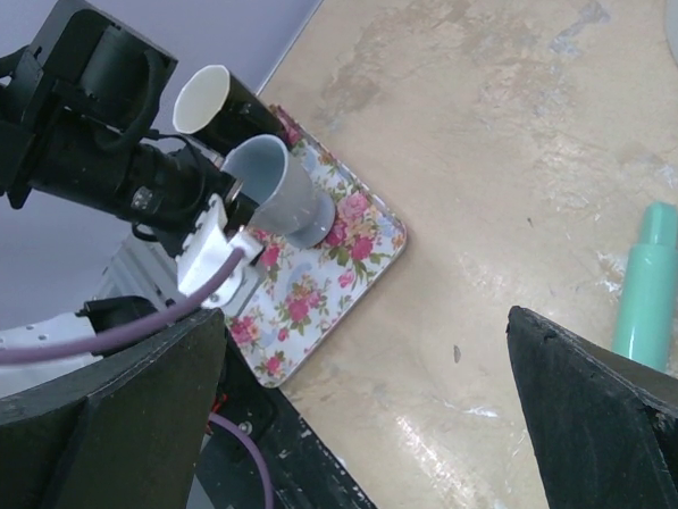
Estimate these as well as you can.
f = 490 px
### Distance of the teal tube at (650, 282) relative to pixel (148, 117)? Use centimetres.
34.2cm

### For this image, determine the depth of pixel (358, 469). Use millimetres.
419mm

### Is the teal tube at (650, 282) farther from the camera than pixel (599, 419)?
yes

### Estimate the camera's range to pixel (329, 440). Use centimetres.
44.3cm

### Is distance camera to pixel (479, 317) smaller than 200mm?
no

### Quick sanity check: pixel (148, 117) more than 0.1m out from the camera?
yes

